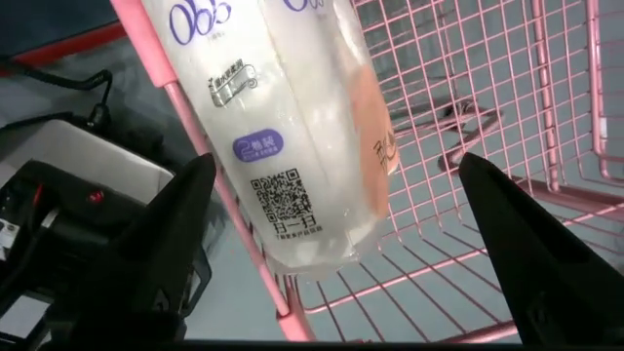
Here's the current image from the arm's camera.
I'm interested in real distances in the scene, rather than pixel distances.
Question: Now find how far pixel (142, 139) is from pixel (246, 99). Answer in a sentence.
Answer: The actual distance between pixel (246, 99) and pixel (142, 139) is close to 0.777 meters.

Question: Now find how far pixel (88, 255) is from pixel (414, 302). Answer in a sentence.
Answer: The actual distance between pixel (414, 302) and pixel (88, 255) is close to 0.967 meters.

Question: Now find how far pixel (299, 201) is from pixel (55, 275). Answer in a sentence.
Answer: The actual distance between pixel (55, 275) and pixel (299, 201) is close to 0.753 meters.

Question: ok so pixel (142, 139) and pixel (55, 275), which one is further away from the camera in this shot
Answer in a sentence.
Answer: Of pixel (142, 139) and pixel (55, 275), the more distant from the viewpoint is pixel (142, 139).

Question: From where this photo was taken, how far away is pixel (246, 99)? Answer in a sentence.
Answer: Seen from the camera, pixel (246, 99) lies at a depth of 0.145 meters.

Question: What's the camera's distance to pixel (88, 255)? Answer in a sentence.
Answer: Pixel (88, 255) sits 0.713 meters from the camera.

